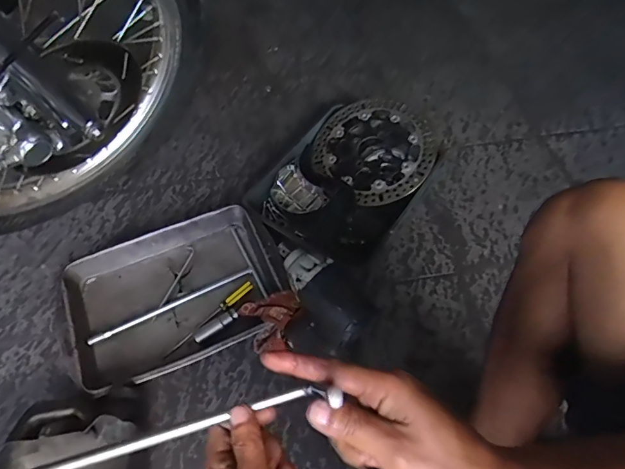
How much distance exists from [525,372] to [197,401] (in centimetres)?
45.4

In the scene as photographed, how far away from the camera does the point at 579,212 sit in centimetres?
41.9

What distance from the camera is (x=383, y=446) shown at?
0.844 feet

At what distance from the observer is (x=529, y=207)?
821 mm

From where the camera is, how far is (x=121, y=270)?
752mm

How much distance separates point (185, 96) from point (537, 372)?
0.841m

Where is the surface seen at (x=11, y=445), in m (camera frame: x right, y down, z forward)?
(-0.389, 0.272, 0.543)

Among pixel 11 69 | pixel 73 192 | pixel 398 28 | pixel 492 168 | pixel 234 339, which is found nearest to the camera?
pixel 11 69

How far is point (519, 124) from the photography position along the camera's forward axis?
0.931m

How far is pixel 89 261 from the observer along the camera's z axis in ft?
2.366

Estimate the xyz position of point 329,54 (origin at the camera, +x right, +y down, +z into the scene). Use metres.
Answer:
(0.040, -0.428, 1.030)

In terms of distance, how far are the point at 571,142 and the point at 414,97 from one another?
334 millimetres

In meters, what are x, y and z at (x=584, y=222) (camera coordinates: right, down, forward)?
(0.255, -0.011, 0.413)

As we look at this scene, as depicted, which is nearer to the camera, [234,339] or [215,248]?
[234,339]

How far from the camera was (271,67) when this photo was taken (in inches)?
40.81

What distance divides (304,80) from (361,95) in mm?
141

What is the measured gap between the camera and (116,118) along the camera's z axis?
69.0cm

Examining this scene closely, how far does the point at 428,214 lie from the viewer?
0.824 m

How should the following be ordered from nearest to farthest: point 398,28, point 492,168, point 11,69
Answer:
point 11,69 < point 492,168 < point 398,28

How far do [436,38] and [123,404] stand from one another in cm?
100.6

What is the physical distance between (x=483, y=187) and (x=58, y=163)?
75.1 cm

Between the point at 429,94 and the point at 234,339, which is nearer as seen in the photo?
the point at 234,339

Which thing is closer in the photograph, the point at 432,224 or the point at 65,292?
the point at 65,292
